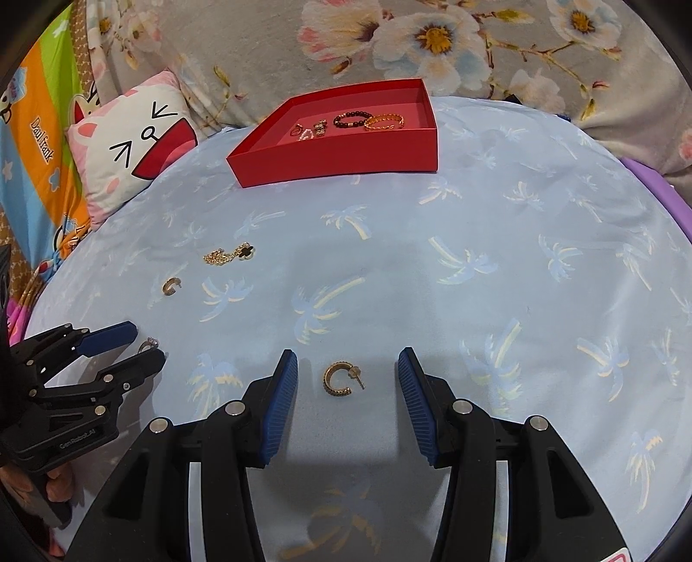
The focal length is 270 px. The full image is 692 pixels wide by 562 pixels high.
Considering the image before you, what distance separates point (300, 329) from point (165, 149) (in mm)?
619

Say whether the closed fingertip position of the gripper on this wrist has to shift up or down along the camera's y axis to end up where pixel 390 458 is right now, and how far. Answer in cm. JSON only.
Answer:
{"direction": "down", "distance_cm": 3.6}

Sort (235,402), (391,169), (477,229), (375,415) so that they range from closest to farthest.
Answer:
1. (235,402)
2. (375,415)
3. (477,229)
4. (391,169)

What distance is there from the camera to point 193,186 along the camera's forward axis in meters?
0.368

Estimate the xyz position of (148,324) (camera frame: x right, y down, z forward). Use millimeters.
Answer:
(-165, 28, 176)

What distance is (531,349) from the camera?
11.7cm

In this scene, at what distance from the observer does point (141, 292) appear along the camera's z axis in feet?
0.676

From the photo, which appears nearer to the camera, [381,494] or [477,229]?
[381,494]

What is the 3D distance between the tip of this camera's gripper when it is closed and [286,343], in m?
0.041

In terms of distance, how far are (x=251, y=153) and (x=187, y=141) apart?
1.372 feet

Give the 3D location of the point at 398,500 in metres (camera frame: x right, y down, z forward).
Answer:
(0.021, 0.088, 0.085)

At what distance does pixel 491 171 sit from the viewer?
0.785 ft

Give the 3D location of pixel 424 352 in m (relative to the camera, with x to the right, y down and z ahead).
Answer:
(0.039, 0.032, 0.130)

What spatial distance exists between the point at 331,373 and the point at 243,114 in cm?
68.1

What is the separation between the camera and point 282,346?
146 mm

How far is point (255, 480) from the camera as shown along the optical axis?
0.321 ft

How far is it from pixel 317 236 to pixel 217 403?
141 mm

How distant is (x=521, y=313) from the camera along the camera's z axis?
0.132 m

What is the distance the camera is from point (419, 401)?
0.087 metres

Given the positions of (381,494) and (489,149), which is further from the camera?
(489,149)

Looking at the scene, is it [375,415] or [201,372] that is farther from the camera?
[201,372]

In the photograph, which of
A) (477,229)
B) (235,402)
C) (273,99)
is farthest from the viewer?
(273,99)

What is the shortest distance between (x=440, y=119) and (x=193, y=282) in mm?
387

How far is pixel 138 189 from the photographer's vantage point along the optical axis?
0.453m

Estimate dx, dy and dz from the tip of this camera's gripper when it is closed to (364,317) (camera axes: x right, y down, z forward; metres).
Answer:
(0.008, -0.021, 0.021)

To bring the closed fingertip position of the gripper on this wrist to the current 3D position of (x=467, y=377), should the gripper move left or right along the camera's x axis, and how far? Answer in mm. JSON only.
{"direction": "right", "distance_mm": 57}

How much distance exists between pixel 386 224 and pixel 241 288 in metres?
0.120
